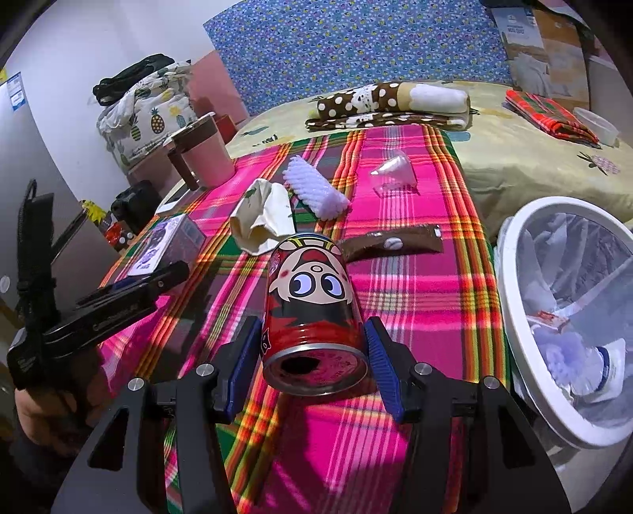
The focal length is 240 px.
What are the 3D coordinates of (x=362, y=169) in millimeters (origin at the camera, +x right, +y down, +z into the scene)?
(66, -117, 286)

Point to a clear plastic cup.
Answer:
(392, 174)

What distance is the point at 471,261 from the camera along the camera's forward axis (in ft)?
0.492

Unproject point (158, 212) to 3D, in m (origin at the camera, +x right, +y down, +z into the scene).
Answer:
(-0.317, -0.104, 0.436)

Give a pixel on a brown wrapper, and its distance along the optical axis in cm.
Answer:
(392,243), 17.1 cm

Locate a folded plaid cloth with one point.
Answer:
[550, 115]

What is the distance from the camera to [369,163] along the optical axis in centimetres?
29.1

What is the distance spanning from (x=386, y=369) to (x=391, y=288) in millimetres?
90

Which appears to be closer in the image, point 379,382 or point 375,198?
point 379,382

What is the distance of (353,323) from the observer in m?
0.102

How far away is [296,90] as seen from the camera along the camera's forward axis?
1.165m

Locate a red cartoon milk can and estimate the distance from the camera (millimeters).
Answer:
[313,305], 100 millimeters

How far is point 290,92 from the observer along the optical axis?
3.880ft

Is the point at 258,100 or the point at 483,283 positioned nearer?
the point at 483,283

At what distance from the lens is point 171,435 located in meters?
0.125

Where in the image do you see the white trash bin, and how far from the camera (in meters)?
(510, 308), 0.111 meters

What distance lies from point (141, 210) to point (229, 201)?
3.022 feet

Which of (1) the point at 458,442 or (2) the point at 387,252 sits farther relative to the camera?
(2) the point at 387,252

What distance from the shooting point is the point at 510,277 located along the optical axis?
12.3 centimetres

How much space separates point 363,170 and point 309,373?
0.830 ft

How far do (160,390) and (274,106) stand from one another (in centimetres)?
158.4

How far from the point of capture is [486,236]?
0.537ft
